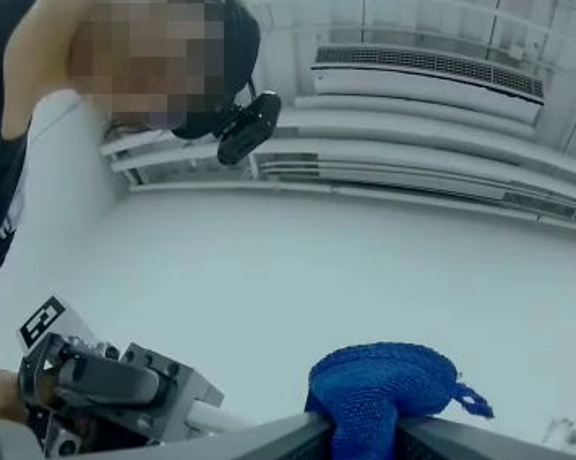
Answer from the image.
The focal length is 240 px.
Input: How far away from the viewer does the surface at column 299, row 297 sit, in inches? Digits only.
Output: 42.2
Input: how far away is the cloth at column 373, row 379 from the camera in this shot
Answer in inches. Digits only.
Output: 3.0
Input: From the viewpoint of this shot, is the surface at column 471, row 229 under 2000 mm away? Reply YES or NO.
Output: YES
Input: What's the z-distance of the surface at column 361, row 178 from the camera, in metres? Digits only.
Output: 1.601
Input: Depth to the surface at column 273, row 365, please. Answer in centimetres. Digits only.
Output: 84.2
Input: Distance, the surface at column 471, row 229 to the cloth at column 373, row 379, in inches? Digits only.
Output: 60.6
